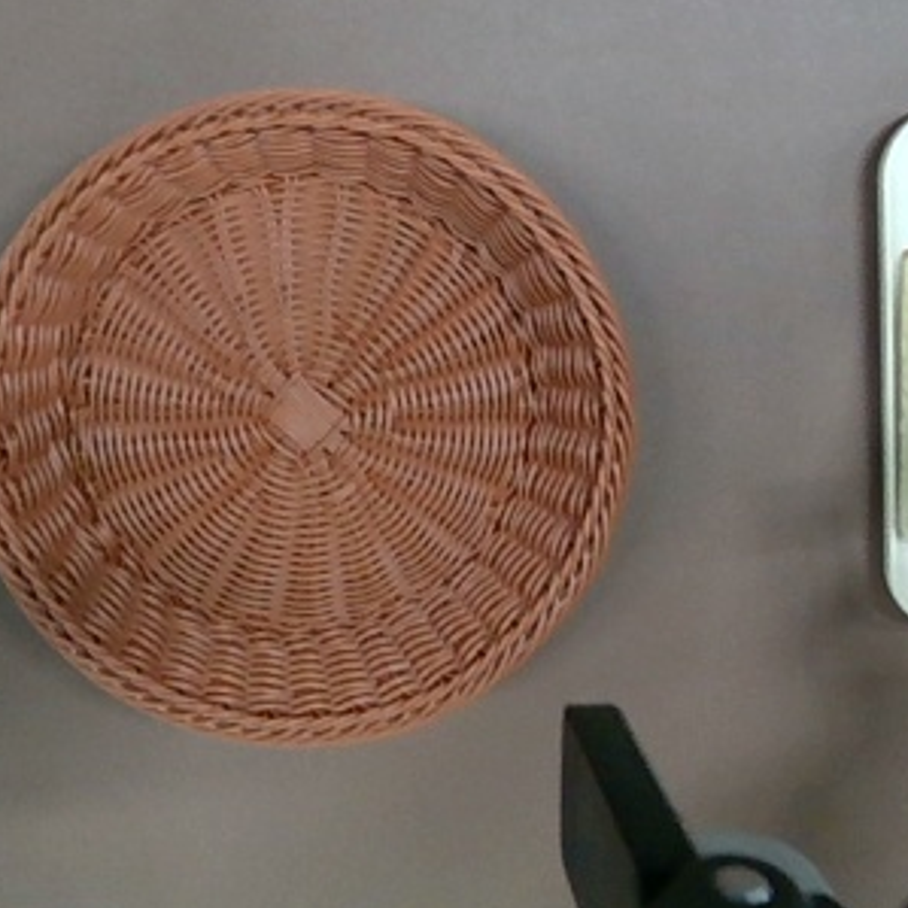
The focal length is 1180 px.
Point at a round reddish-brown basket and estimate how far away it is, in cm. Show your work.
Pixel: (296, 372)
Edges: (297, 92), (297, 742)
Span in the image = 742 − 92 = 650 px
Real span ≈ 28.8 cm
Depth = focal length × real span ÷ span in the image = 1180 × 28.8 ÷ 650 = 52.3 cm
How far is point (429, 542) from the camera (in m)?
0.57
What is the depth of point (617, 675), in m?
0.60
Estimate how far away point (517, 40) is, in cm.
54.6
